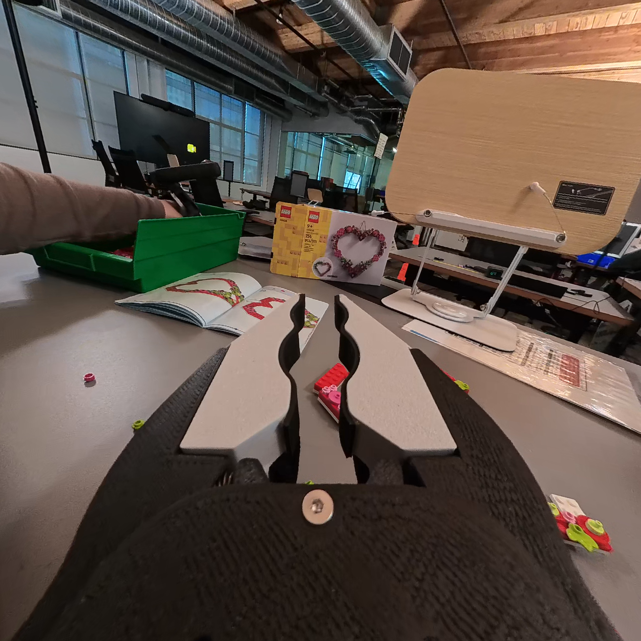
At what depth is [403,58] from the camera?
144.68 inches

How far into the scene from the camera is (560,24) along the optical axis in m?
3.573

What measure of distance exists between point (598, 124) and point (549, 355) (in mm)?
340

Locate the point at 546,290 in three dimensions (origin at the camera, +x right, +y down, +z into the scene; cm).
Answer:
(115.5, -15.3, 137.8)

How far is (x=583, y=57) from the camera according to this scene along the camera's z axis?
3693mm

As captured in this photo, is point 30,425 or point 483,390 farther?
point 483,390

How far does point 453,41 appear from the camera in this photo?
398.8 cm

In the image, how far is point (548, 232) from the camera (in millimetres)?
398

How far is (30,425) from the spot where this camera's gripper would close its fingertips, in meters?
0.214

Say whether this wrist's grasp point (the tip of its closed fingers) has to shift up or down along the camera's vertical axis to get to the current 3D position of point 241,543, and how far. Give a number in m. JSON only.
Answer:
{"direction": "down", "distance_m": 0.051}

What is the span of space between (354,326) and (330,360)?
0.209 metres

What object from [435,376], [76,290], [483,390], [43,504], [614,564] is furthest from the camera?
[76,290]

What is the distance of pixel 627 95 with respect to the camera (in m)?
0.375

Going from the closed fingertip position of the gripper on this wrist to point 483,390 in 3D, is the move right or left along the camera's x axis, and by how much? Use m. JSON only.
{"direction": "right", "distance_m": 0.187}

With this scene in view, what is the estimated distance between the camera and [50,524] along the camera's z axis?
0.447ft

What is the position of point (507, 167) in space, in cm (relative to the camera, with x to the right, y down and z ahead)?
(29.0, -23.6, 41.6)

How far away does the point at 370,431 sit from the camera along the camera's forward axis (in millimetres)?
68

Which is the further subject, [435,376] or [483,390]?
[483,390]

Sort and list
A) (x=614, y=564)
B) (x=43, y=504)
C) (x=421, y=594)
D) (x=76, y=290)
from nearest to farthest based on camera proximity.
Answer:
1. (x=421, y=594)
2. (x=43, y=504)
3. (x=614, y=564)
4. (x=76, y=290)

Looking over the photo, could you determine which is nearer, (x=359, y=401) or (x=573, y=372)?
(x=359, y=401)

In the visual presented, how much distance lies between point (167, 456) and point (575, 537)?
0.238 m

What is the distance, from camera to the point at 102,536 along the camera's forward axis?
0.164 feet

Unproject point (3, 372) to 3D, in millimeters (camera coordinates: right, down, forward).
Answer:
(-256, 42, 217)

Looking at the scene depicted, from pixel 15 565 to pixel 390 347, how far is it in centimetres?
19.3

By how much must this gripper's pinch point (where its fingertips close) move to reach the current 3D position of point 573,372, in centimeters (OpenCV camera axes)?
(35.7, 8.7, 22.6)

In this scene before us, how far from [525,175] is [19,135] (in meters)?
7.693

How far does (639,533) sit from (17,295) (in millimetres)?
627
